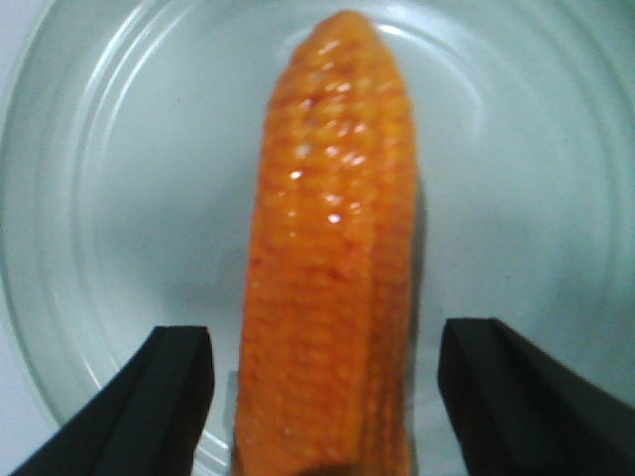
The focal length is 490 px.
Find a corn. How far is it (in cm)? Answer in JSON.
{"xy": [331, 258], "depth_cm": 10.6}
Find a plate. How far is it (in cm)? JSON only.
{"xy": [89, 199], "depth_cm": 16.2}
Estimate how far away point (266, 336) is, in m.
0.11
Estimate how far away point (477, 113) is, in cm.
13.6
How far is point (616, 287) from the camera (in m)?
0.12
